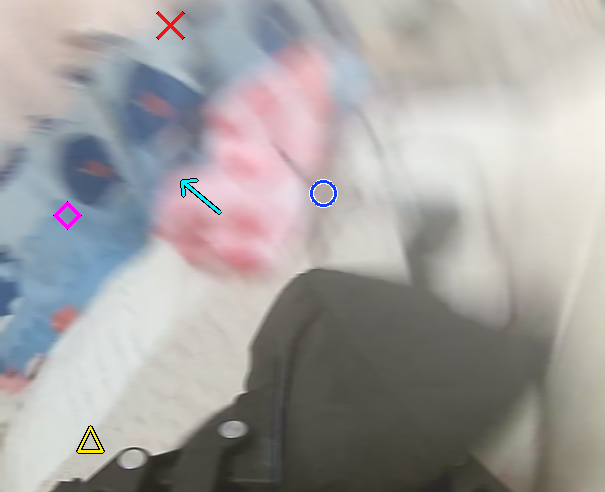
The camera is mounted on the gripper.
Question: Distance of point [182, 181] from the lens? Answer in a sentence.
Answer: The camera sees point [182, 181] at a depth of 58.2 cm.

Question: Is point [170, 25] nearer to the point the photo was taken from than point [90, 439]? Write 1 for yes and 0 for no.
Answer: 0

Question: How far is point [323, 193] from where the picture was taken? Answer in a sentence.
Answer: Looking through the camera, point [323, 193] is about 51.0 cm away.

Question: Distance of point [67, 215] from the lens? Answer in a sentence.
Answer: Seen from the camera, point [67, 215] lies at a depth of 70.5 cm.

